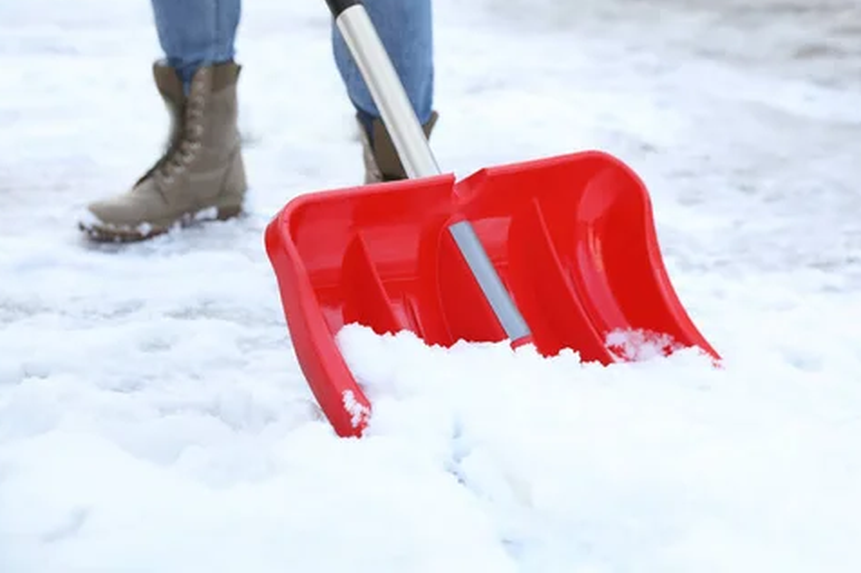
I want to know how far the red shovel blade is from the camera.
Measured from the camera, the red shovel blade is 2.04m away.

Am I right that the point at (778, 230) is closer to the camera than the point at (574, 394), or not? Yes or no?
no

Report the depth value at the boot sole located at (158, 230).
The camera sees the boot sole located at (158, 230) at a depth of 2.57m.

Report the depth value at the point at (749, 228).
The point at (749, 228) appears at a camera distance of 2.64m.

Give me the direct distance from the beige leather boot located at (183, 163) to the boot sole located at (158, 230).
A straight line from the beige leather boot located at (183, 163) to the boot sole located at (158, 230) would be 0.10m long.

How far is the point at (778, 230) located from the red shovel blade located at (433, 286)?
As the crow flies, the point at (778, 230) to the red shovel blade located at (433, 286) is 0.77m.

